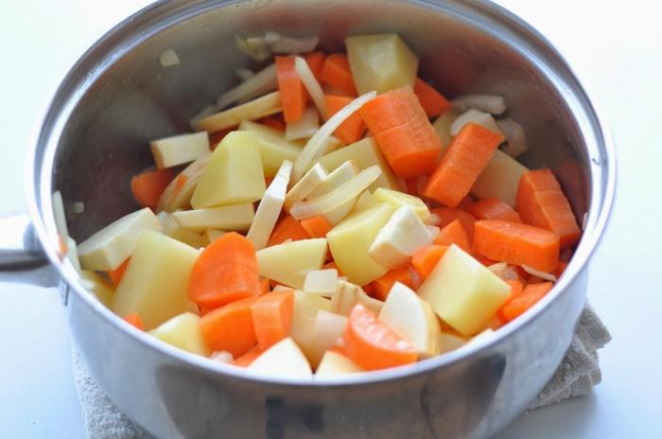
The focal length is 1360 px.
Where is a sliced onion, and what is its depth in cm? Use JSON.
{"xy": [336, 195], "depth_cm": 46.5}
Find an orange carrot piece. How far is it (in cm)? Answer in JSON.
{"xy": [516, 244], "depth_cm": 45.3}
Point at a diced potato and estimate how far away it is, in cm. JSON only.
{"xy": [155, 280], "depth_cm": 44.4}
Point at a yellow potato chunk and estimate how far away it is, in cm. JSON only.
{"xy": [232, 173], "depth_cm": 47.4}
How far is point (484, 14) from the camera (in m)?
0.48
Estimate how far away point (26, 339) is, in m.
0.49
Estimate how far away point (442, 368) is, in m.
0.37
